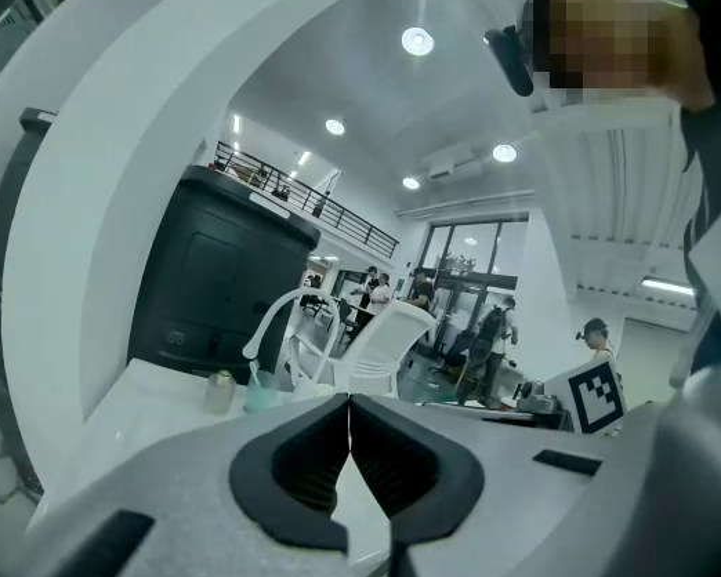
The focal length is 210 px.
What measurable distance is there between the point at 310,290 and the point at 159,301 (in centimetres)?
43.1

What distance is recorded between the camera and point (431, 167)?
500.7 cm

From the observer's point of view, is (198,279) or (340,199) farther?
(340,199)

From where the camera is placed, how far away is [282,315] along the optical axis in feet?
2.34

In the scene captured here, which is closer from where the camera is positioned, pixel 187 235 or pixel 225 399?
pixel 225 399

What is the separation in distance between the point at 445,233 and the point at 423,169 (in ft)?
7.08

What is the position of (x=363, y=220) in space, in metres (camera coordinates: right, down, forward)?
(0.122, -2.195, 6.498)

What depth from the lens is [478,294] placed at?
501.2 cm

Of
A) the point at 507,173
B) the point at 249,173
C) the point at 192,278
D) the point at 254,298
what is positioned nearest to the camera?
the point at 192,278

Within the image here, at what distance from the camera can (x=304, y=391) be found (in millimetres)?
491

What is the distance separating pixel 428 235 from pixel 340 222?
2.98 m

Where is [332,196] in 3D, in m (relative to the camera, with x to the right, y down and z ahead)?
(-0.833, -2.782, 5.954)

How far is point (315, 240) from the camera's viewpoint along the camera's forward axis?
0.71m

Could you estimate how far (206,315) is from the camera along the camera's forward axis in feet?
1.68

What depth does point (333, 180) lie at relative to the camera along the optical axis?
5891 mm

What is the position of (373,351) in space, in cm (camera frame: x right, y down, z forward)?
(5.8, 27.0, 87.0)

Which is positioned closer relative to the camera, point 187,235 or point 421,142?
point 187,235

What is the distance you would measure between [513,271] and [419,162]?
144.43 inches

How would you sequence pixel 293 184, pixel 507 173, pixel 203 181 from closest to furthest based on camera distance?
pixel 203 181, pixel 507 173, pixel 293 184

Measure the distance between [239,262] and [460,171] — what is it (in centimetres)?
588.2

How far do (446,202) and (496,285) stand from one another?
283.7 centimetres

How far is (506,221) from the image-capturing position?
16.364 ft

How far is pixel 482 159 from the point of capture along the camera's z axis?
410.9 cm
